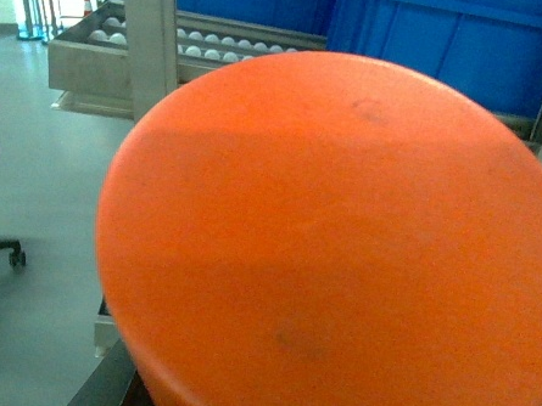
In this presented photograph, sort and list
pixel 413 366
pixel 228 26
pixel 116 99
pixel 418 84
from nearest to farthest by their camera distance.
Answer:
1. pixel 413 366
2. pixel 418 84
3. pixel 116 99
4. pixel 228 26

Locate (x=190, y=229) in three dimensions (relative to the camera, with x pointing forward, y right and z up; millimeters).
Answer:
(61, -10, -3)

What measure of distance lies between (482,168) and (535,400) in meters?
0.029

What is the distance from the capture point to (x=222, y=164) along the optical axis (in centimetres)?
6.5

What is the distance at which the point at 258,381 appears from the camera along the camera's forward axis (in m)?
0.054

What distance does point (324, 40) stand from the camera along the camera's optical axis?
44.60 inches

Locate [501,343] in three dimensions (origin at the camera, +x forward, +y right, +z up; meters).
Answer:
(0.058, 0.026, -0.016)

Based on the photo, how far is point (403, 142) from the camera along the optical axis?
6.8cm

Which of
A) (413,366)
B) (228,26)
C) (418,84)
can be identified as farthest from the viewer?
(228,26)

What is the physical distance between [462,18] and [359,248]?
0.825m

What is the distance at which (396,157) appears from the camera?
0.220 feet

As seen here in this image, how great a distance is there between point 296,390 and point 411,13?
2.660ft

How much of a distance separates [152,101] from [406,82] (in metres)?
0.661

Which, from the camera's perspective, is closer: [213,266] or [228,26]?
[213,266]

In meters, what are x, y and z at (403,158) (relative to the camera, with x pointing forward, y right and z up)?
(0.067, 0.017, 0.006)

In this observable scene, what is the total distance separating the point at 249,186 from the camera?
2.50 inches

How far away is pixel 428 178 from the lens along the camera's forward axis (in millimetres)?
66

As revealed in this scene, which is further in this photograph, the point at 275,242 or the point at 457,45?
the point at 457,45

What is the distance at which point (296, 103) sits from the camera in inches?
2.82

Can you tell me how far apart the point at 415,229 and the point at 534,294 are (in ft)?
0.052

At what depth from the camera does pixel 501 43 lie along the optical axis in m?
0.803

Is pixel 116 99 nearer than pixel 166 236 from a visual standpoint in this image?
No
